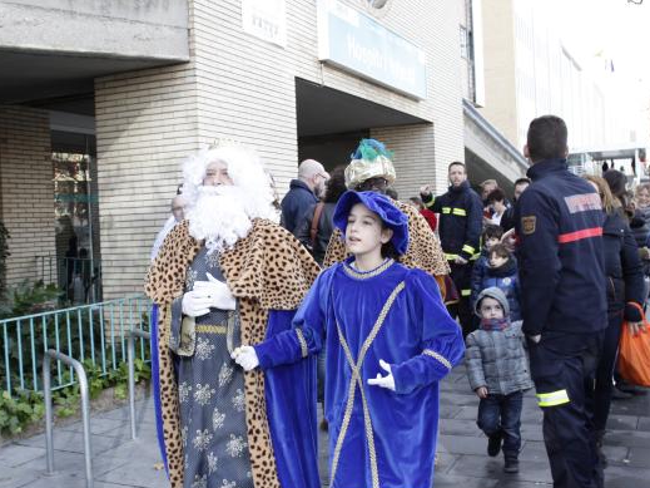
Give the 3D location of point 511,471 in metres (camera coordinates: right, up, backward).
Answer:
(1.17, -1.42, -5.35)

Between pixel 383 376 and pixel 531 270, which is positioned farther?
pixel 531 270

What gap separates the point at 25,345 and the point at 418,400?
472 centimetres

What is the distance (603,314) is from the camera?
4094 millimetres

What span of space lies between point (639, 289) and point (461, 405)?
7.05 ft

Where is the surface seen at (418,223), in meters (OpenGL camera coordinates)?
(0.56, 0.12, -5.10)

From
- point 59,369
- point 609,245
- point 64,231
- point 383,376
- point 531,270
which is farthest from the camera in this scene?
point 64,231

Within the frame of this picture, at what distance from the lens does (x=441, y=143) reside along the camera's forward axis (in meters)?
16.9

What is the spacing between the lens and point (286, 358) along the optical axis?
11.4 ft

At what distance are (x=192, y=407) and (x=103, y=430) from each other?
11.0 ft

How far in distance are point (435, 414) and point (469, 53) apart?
1179 inches

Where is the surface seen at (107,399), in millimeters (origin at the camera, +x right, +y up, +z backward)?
(-1926, -1372, -7327)

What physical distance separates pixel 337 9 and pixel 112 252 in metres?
5.31

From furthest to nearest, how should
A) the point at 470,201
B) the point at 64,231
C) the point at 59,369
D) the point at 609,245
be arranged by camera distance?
1. the point at 64,231
2. the point at 470,201
3. the point at 59,369
4. the point at 609,245

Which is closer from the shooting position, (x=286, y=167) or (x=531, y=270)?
(x=531, y=270)

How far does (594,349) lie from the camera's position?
13.6 ft

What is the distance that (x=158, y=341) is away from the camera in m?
3.76

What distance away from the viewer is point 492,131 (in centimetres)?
2230

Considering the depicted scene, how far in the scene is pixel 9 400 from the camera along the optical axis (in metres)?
6.33

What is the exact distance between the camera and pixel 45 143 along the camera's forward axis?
449 inches

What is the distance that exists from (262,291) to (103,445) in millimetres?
3280

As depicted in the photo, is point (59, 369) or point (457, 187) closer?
point (59, 369)

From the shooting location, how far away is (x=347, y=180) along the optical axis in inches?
208
